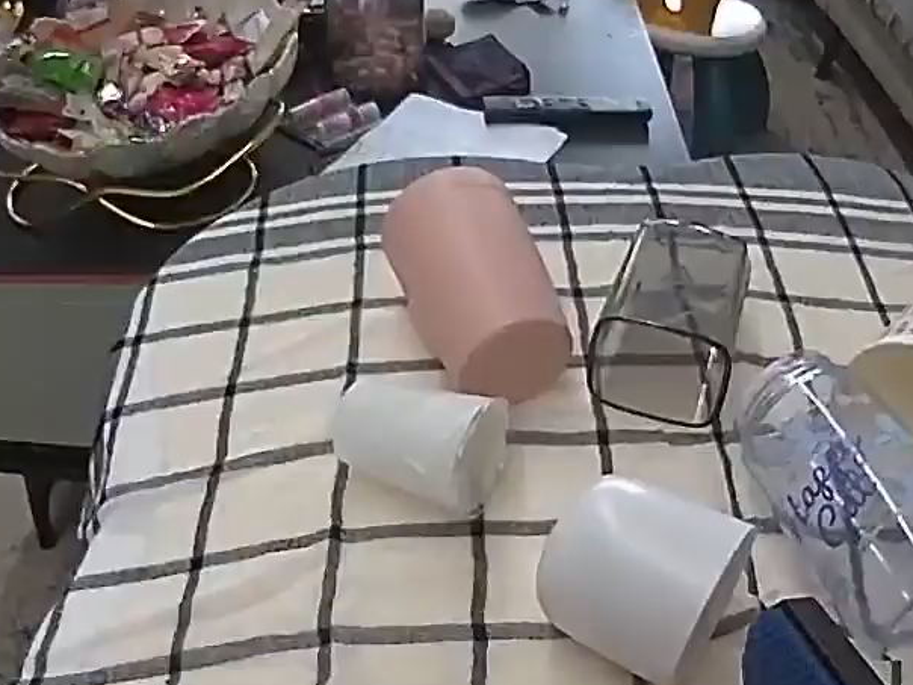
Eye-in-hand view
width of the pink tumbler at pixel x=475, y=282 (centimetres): 6.8
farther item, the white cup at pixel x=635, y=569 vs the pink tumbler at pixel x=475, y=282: pink tumbler
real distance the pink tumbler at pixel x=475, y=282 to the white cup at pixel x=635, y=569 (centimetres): 16.7
